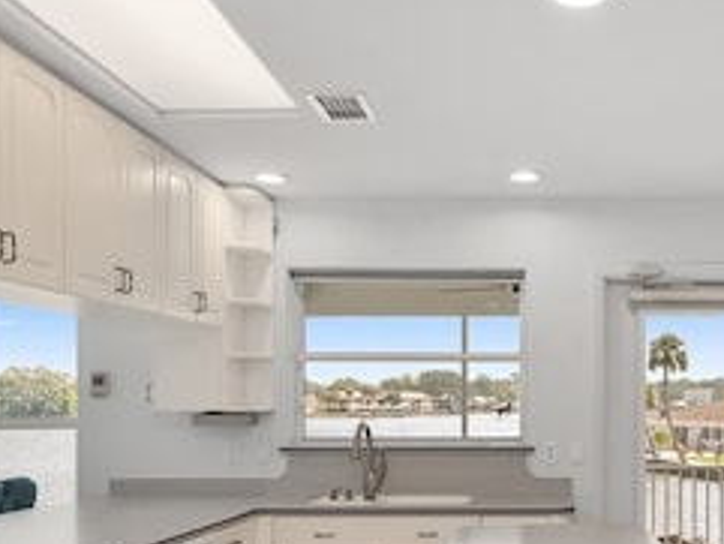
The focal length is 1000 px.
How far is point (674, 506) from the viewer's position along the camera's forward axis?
4990 millimetres

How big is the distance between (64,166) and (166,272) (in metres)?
0.86

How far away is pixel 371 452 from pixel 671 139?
7.12ft

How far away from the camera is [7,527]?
12.9 ft

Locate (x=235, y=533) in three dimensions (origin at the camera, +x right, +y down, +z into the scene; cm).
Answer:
(-53, 113, 440)

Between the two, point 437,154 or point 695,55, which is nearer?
point 695,55

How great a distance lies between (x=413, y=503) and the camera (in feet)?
15.1

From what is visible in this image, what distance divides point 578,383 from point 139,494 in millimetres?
2294

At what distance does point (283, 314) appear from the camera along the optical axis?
534 centimetres

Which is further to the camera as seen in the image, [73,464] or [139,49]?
[73,464]

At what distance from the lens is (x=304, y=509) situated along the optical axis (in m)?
4.58

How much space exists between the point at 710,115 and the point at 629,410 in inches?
75.6

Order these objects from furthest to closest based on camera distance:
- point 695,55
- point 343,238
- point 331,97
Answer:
point 343,238 > point 331,97 > point 695,55

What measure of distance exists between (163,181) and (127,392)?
139cm

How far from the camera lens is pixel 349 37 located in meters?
3.13

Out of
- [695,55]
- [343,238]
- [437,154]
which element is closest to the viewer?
[695,55]

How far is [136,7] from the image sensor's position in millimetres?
3606

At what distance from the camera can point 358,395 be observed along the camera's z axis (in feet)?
17.5

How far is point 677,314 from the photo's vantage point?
508 centimetres

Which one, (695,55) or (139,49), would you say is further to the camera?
(139,49)

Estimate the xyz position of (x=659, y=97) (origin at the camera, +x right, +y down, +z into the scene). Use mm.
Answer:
(1044, -612, 3490)

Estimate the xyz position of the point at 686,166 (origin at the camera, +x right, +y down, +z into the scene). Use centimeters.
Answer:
(145, -48, 440)

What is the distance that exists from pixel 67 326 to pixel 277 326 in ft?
3.75
